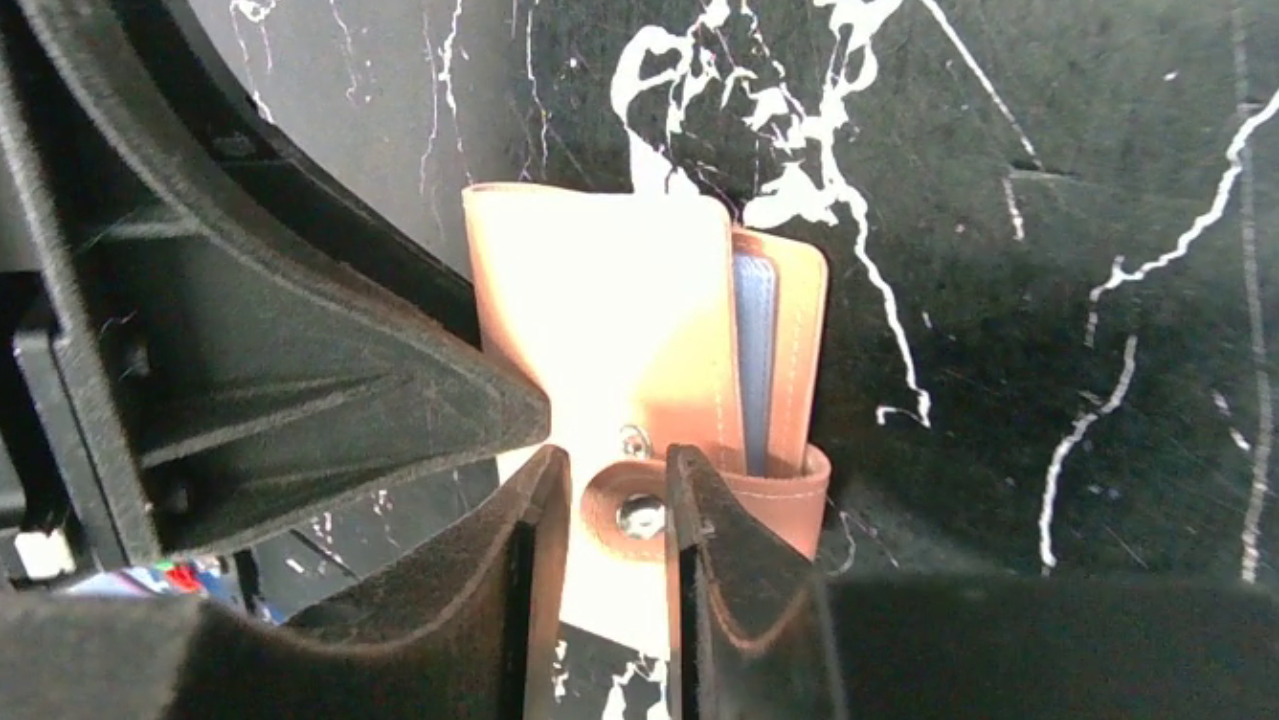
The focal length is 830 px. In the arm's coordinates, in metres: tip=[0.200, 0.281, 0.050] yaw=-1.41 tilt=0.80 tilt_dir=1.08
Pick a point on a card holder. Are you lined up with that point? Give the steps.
Card holder: at (623, 278)
Going straight down, the gripper lands at: (680, 421)
Gap right in the image ≈ -0.013 m
Gap up in the image ≈ 0.027 m
Image right, in the arm's axes = (cos(yaw), sin(yaw)) = (cos(-1.41), sin(-1.41)) = (0.160, -0.987)
Image up, in the arm's axes = (-sin(yaw), cos(yaw)) = (0.987, 0.160)
Move = gap right * image right + gap up * image up = -0.013 * (0.160, -0.987) + 0.027 * (0.987, 0.160) = (0.025, 0.017) m
Goal = tip + move = (0.200, 0.281) + (0.025, 0.017) = (0.225, 0.298) m
Length of the move = sqrt(0.025^2 + 0.017^2) = 0.030 m
Lined up (within 0.02 m)? 0.030 >= 0.02, so no
